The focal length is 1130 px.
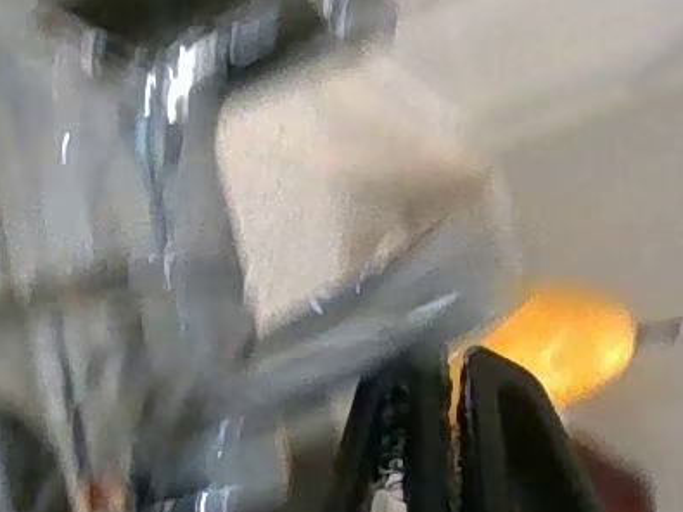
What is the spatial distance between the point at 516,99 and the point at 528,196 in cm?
8.8

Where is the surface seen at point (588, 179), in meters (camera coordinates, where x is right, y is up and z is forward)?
(0.118, 0.035, 0.548)

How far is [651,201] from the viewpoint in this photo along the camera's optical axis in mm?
532

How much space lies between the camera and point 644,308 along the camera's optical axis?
52.9 cm

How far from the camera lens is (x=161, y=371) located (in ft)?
0.56

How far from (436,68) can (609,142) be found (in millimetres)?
138

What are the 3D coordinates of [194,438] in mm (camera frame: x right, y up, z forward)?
(-22, -28, 167)

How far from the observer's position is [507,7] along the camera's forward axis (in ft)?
1.31

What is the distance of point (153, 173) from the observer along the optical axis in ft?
0.60

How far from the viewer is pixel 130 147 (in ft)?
0.60

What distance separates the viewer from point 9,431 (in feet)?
0.59

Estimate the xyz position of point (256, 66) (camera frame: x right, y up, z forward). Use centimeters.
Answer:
(-1.4, 3.0, 18.8)

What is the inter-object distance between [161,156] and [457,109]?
305 mm

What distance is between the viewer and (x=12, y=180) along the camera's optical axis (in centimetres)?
18.6

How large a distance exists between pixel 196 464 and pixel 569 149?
0.40 m

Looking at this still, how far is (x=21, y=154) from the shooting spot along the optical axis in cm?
18.6
